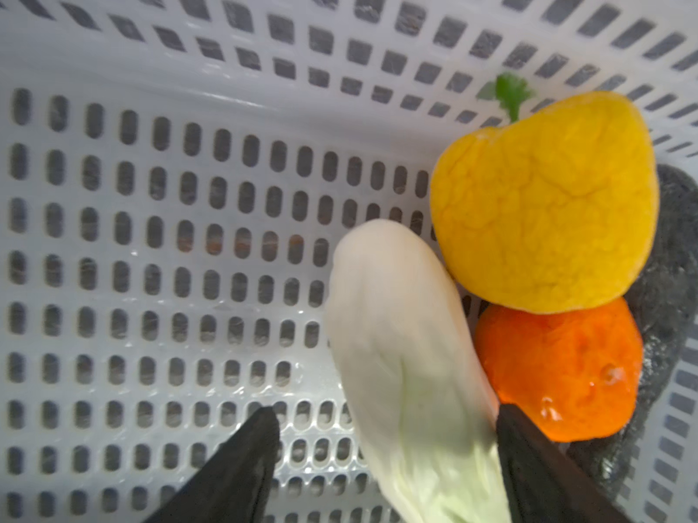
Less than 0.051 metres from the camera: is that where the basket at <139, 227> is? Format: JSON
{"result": false}

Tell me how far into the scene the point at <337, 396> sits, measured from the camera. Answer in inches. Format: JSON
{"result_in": 5.0}

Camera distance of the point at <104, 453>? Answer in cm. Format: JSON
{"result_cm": 12.1}

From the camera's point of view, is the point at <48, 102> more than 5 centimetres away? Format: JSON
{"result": true}

